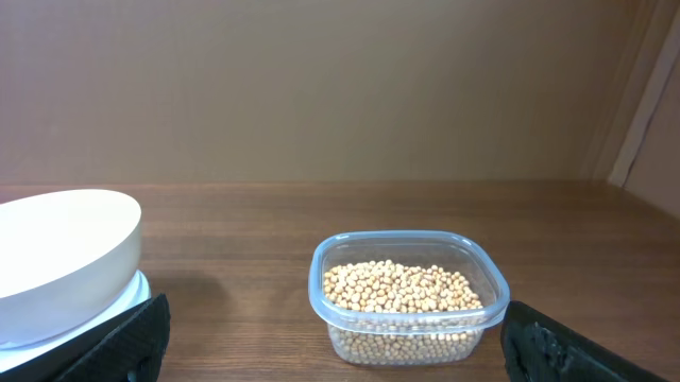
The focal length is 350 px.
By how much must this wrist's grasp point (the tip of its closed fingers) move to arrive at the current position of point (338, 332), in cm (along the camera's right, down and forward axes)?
(0.2, 7.4, 16.8)

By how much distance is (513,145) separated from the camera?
2.064ft

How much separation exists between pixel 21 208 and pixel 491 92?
652mm

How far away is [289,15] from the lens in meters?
0.52

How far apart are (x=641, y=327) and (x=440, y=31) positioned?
45.6cm

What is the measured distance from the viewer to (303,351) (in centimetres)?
30.4

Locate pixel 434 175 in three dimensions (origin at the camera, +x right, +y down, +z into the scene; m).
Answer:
(0.184, -0.028, 0.649)

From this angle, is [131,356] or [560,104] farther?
[560,104]

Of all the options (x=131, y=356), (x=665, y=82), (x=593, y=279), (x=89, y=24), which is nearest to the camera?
(x=131, y=356)

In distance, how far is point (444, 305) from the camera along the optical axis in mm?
294

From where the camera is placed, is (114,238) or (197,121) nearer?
(114,238)

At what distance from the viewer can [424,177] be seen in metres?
0.65

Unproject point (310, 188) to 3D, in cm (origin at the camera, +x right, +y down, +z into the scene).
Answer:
(-4.6, -0.4, 61.3)

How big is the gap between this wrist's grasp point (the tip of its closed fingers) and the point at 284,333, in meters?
0.25

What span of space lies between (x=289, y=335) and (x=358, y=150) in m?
0.38

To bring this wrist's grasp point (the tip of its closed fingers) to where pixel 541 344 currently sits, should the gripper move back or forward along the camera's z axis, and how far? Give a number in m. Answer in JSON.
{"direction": "back", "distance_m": 0.018}

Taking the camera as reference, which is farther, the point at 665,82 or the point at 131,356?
the point at 665,82

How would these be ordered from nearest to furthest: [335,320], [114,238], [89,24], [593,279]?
[335,320] < [114,238] < [593,279] < [89,24]

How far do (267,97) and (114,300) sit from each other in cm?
38.3

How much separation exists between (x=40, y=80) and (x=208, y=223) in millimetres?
367

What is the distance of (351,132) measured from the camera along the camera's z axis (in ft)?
1.98

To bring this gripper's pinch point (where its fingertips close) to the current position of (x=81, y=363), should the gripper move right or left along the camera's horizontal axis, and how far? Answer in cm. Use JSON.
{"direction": "left", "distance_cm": 4.6}

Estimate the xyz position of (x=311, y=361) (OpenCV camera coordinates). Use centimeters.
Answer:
(-2.1, 14.7, 29.5)

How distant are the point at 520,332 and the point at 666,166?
2.253 ft

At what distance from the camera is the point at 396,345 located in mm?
265

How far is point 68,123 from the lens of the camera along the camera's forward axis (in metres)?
0.58

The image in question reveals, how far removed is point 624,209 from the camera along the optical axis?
0.55 metres
